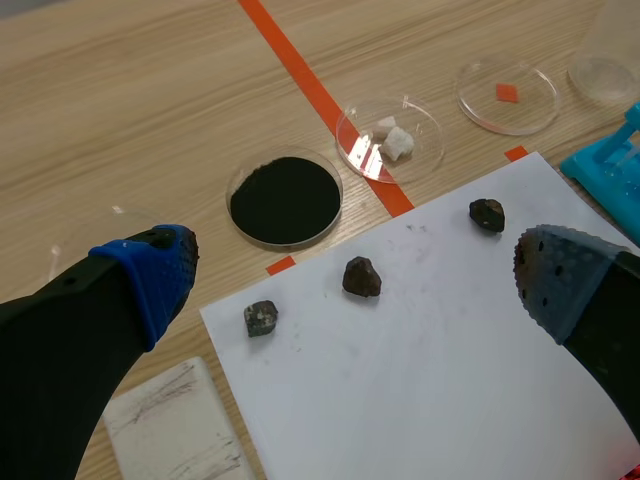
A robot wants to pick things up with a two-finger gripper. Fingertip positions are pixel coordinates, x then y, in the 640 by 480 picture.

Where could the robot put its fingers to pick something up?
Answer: [[373, 168], [418, 128]]

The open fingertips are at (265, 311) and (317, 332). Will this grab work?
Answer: No

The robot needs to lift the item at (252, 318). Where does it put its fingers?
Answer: [[231, 337], [293, 305]]

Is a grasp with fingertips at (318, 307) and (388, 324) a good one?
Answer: No

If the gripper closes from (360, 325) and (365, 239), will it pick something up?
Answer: Yes

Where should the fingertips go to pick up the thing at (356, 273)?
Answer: [[328, 271], [395, 289]]

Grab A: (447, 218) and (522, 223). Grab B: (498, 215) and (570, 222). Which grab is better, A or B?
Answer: A

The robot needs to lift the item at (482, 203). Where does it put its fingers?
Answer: [[448, 218], [520, 220]]

